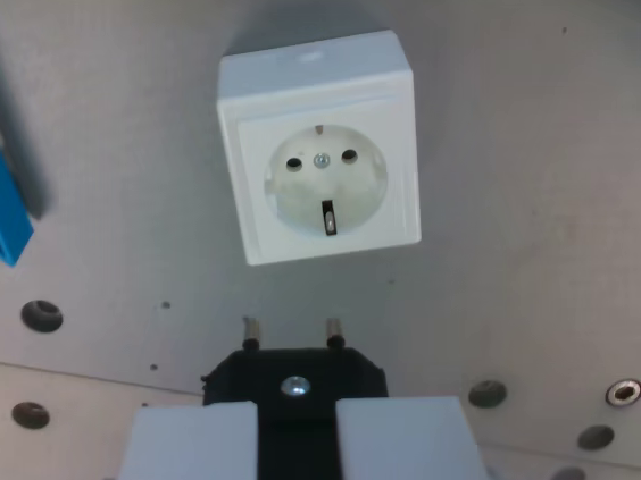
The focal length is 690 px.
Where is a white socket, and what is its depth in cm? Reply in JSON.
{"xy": [316, 116], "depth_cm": 21.0}
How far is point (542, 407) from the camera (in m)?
0.339
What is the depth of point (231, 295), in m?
0.302
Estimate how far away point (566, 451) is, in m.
0.354
